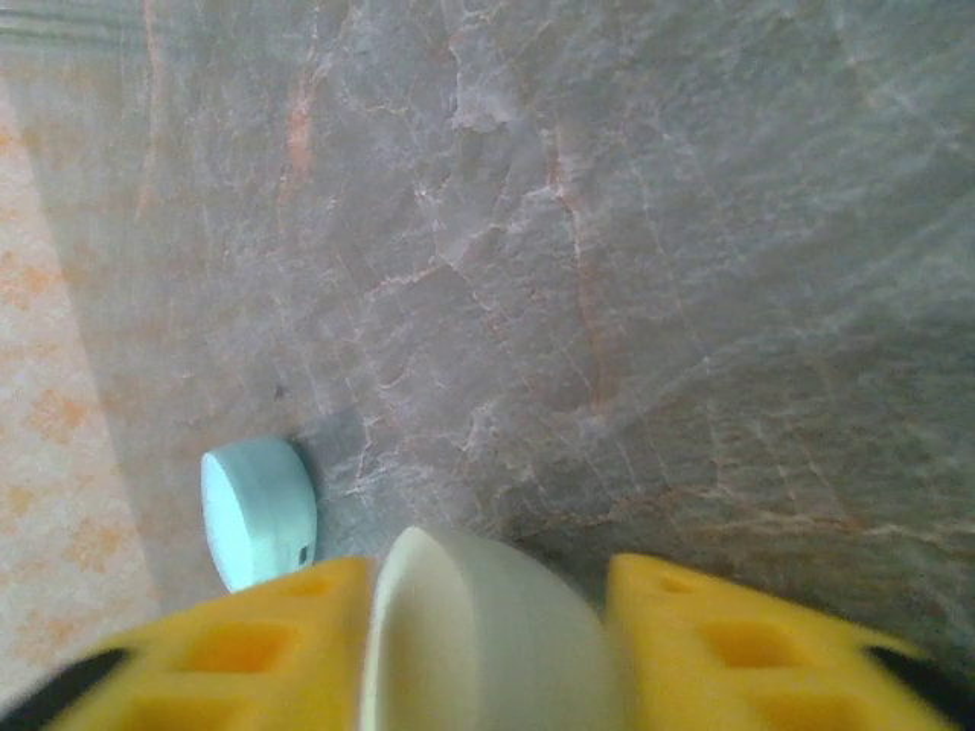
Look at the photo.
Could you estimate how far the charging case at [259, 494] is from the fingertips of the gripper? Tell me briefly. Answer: I estimate 10.5 cm.
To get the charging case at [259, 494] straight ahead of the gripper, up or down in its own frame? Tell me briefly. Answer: Move down.
